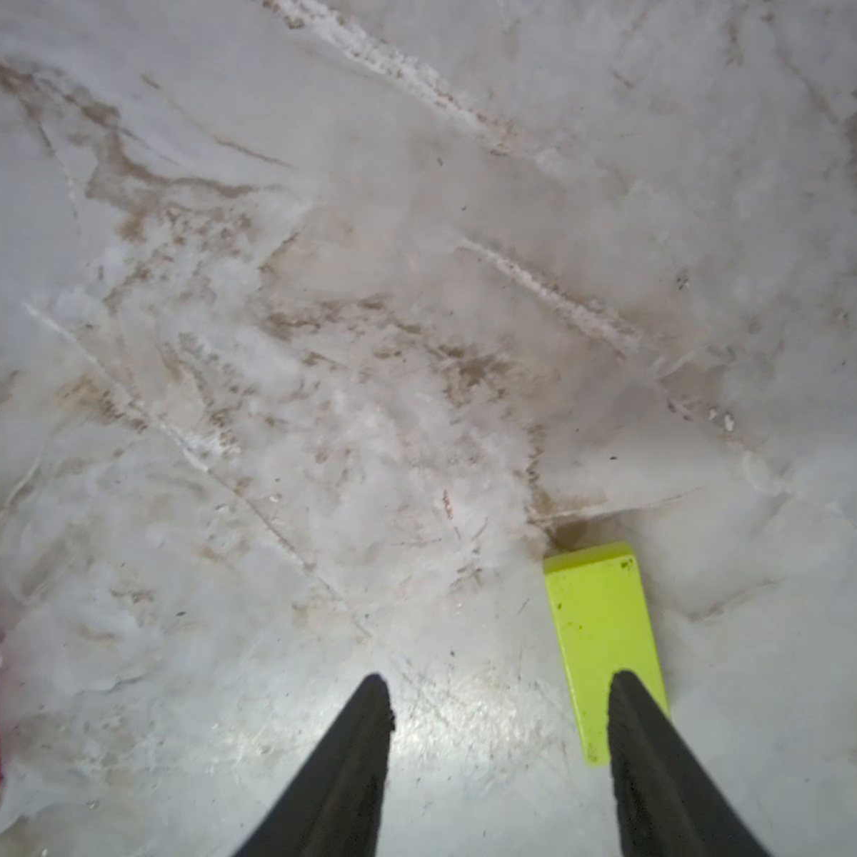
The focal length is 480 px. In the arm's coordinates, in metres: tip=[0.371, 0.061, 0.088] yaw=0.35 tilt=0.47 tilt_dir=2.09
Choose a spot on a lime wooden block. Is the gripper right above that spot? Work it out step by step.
Lime wooden block: at (593, 584)
Going straight down, the gripper lands at: (513, 578)
Error right in the image ≈ 0.026 m
Error up in the image ≈ 0.003 m
Image right, in the arm's axes = (cos(yaw), sin(yaw)) = (cos(0.35), sin(0.35)) = (0.939, 0.343)
Image up, in the arm's axes = (-sin(yaw), cos(yaw)) = (-0.343, 0.939)
Move = error right × image right + error up × image up = 0.026 × (0.939, 0.343) + 0.003 × (-0.343, 0.939) = (0.023, 0.012) m
Goal = tip + move = (0.371, 0.061) + (0.023, 0.012) = (0.394, 0.073) m
Distance to move = √(0.023² + 0.012²) = 0.026 m
Lined up (within 0.02 m)? 0.026 ≥ 0.02, so no
